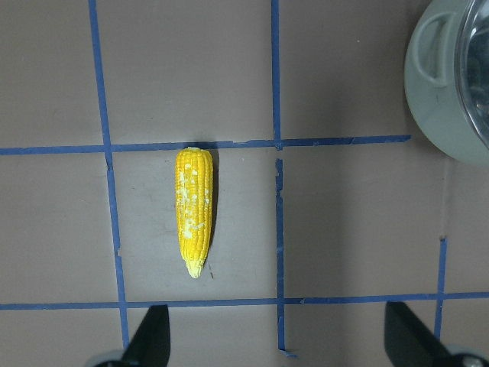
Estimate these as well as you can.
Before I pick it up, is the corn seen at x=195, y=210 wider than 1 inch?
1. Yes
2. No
1. Yes
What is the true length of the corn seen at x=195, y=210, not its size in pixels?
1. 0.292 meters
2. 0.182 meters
2. 0.182 meters
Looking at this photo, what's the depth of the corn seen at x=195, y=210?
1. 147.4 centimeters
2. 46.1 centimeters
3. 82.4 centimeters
2. 46.1 centimeters
